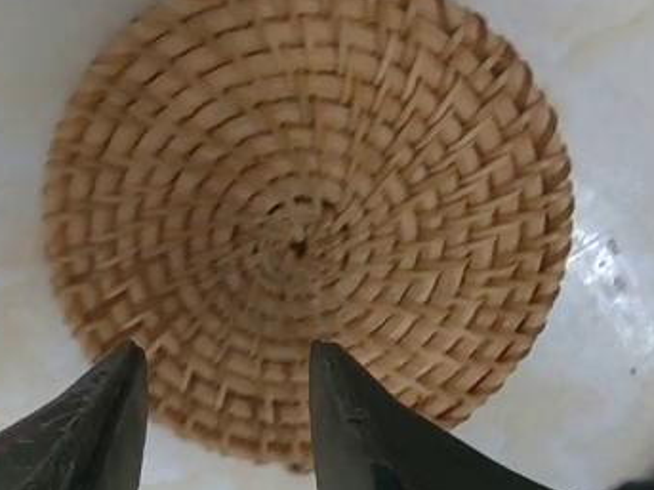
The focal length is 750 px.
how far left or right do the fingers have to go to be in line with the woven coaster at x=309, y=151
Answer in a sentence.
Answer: The lateral move that lines the hand up with the woven coaster is 0.6in to the right.
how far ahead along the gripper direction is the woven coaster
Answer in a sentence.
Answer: The fingertips would draw level with the woven coaster after a forward move of 0.9in.
